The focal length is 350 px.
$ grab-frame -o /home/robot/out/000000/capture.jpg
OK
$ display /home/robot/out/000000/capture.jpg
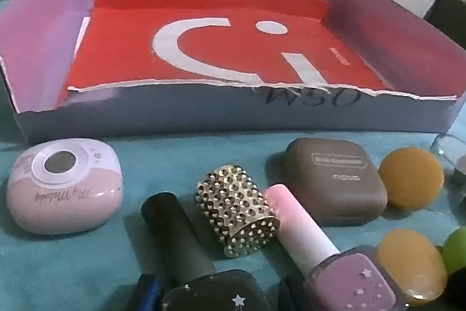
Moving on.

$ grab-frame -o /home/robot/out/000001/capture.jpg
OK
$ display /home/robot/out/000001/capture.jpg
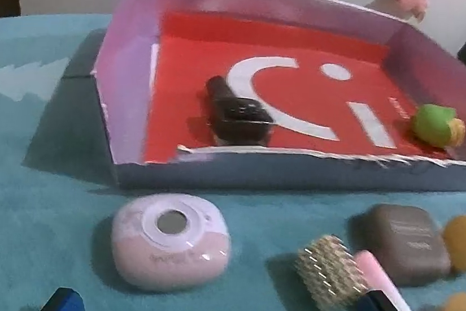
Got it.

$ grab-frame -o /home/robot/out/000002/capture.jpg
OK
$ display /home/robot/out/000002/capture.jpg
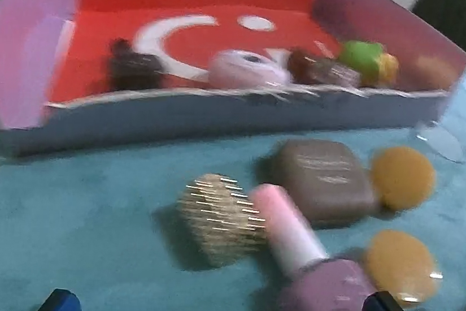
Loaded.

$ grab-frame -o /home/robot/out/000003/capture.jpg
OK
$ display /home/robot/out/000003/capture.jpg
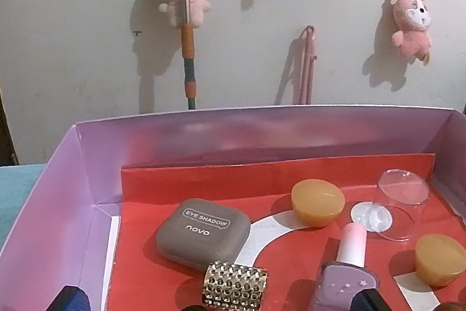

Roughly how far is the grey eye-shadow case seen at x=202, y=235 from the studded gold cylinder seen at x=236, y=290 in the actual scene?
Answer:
About 4.3 cm
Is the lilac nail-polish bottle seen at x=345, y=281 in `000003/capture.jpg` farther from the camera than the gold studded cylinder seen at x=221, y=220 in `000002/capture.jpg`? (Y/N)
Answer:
Y
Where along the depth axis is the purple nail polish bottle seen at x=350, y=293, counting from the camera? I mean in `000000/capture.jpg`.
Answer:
About 11.6 cm
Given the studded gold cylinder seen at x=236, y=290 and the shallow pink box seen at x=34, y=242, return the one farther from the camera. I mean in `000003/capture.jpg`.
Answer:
The studded gold cylinder
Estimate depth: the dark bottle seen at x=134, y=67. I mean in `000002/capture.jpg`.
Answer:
About 19.0 cm
